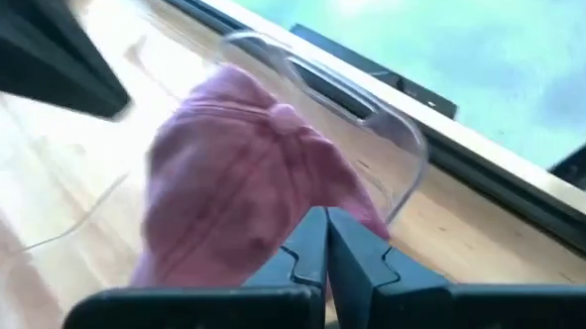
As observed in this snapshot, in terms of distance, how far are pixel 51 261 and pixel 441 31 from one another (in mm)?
1445

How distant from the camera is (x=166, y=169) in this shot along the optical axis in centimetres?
19.1

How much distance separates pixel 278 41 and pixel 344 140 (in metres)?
0.138

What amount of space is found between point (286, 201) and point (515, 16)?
1502mm

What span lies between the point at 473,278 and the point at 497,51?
128.0 cm

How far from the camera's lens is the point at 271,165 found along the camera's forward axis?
180 mm

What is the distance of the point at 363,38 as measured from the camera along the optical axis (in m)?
1.399

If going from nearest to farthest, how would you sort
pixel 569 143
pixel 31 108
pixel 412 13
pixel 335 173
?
pixel 335 173
pixel 31 108
pixel 569 143
pixel 412 13

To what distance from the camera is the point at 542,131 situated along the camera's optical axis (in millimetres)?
1048

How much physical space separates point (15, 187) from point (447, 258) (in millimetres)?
473

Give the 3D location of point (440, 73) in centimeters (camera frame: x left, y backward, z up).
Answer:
(-57.3, -122.8, 35.2)

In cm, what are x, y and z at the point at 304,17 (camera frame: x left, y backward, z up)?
(-5.8, -154.6, 71.1)

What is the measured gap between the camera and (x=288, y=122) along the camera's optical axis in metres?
0.178

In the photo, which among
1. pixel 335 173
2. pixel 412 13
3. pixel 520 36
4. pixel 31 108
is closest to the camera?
pixel 335 173

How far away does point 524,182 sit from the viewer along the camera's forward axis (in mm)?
231

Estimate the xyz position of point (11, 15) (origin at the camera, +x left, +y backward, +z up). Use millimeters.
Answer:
(116, -134, 62)

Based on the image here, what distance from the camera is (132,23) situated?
441 mm

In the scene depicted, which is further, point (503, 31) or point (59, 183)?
point (503, 31)

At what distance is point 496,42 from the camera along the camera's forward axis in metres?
1.215

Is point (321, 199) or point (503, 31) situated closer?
point (321, 199)

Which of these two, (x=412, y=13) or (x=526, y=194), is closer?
(x=526, y=194)

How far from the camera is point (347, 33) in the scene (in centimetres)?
143.4

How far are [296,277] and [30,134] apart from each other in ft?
1.621
